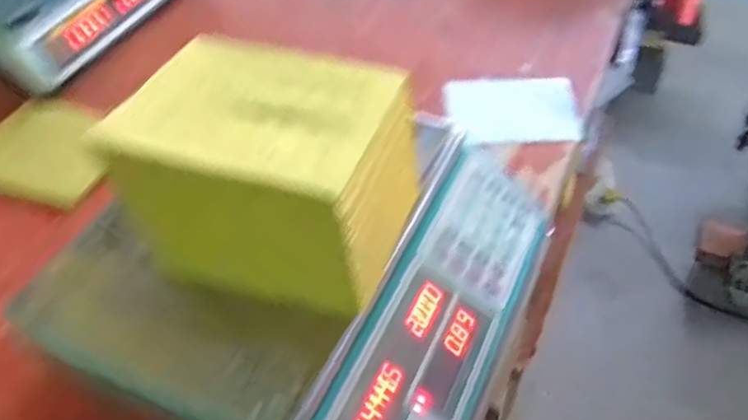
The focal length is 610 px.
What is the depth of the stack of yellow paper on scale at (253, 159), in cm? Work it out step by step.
Endpoints: (89, 143), (417, 145)
True size ≈ 22.3 cm
Apparent size = √((417 - 89)² + (145 - 143)²) = 328 px
Depth = focal length · true size / apparent size = 610 · 22.3 / 328 = 41.5 cm
